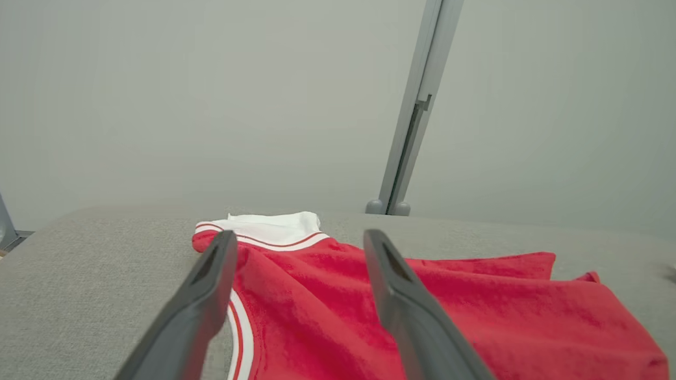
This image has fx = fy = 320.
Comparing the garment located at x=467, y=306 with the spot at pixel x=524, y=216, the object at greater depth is the spot at pixel x=524, y=216.
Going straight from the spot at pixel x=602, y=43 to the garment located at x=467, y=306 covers 0.744m.
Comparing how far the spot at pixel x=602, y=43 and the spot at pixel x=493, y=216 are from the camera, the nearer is the spot at pixel x=602, y=43.
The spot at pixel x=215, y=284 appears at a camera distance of 0.076m.
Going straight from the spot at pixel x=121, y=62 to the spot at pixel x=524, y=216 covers 1.022m.
